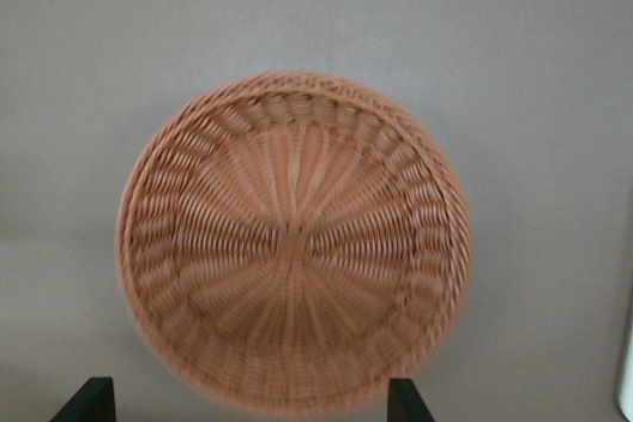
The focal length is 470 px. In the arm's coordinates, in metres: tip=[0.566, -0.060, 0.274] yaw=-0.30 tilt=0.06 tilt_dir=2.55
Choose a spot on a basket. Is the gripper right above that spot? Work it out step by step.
Basket: at (293, 230)
Going straight down, the gripper lands at: (290, 250)
Gap right in the picture: about 0.003 m
Gap up in the picture: about 0.019 m
Picture right, in the arm's axes = (cos(yaw), sin(yaw)) = (cos(-0.30), sin(-0.30)) = (0.955, -0.296)
Picture up, in the arm's axes = (-sin(yaw), cos(yaw)) = (0.296, 0.955)
Move = gap right * picture right + gap up * picture up = 0.003 * (0.955, -0.296) + 0.019 * (0.296, 0.955) = (0.008, 0.017) m
Goal = tip + move = (0.566, -0.060) + (0.008, 0.017) = (0.574, -0.043) m
Length of the move = sqrt(0.008^2 + 0.017^2) = 0.019 m
Lined up (within 0.02 m)? 0.019 < 0.02, so yes
